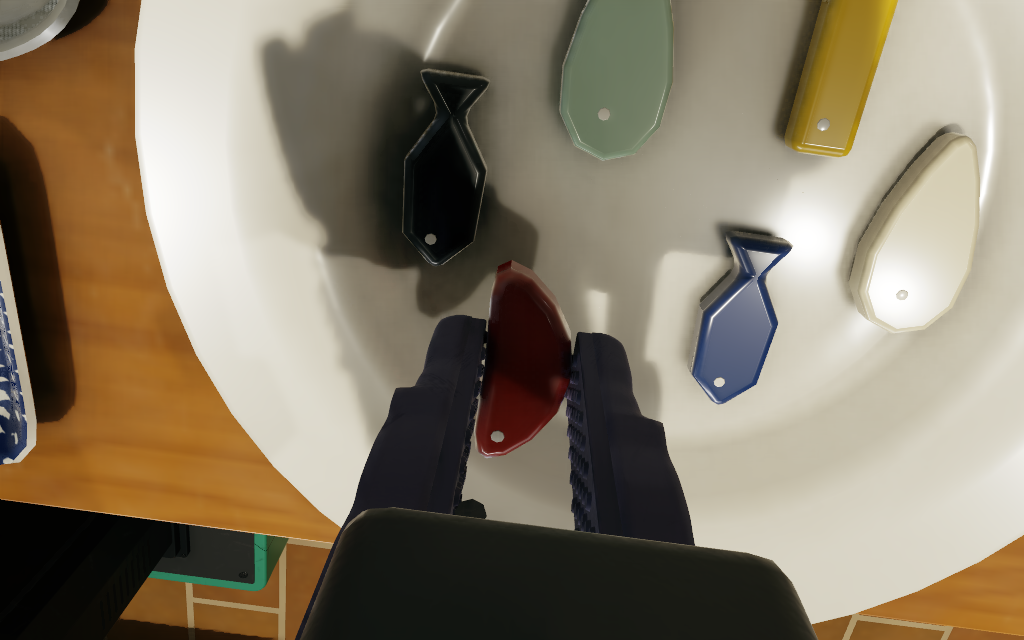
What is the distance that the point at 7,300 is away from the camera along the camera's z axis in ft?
0.673

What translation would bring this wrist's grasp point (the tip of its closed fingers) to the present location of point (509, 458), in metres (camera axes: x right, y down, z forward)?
(-0.004, 0.034, 0.052)

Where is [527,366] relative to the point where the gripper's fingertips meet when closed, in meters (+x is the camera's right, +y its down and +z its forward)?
(0.000, 0.002, -0.011)

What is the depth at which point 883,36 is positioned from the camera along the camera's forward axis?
17.2 cm

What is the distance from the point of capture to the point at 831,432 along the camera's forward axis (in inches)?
8.61

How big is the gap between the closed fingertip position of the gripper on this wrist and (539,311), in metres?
0.020

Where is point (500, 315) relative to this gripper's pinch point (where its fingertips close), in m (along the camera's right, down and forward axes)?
(-0.006, -0.010, -0.016)

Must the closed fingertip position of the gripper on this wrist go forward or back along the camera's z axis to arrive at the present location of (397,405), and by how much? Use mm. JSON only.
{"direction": "back", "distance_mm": 45}

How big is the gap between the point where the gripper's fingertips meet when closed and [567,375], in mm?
14

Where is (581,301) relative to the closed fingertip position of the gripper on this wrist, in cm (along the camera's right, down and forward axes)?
(1.7, -1.4, 4.4)

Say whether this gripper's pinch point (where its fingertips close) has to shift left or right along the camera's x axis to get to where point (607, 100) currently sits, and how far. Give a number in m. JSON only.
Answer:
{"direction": "right", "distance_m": 0.020}

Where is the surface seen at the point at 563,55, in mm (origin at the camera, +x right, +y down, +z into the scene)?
(13, -69, 186)

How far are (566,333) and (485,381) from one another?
0.070ft

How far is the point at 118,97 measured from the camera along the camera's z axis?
203 millimetres

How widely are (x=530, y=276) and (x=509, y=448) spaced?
0.042m

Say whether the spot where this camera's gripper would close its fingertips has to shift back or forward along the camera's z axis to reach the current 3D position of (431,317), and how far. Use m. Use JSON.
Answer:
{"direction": "forward", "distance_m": 0.046}

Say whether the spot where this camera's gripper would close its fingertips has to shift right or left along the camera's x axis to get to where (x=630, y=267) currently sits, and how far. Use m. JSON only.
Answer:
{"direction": "right", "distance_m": 0.031}

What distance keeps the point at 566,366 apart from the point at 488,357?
1.7 centimetres

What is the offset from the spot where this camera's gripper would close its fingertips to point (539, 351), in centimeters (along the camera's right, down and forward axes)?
(0.2, -0.2, -1.3)

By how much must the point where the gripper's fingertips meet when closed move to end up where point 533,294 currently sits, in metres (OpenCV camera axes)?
(0.001, -0.014, -0.017)
